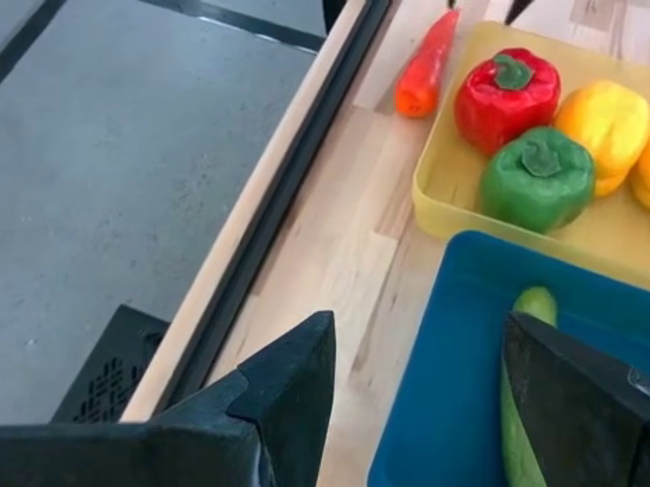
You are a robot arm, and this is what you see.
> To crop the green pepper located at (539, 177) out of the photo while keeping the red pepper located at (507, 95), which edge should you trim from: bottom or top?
bottom
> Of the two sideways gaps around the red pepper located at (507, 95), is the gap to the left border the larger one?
yes
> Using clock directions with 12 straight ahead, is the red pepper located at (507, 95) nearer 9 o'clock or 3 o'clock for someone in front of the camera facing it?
9 o'clock
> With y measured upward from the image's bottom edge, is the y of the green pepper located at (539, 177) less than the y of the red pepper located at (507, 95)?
yes
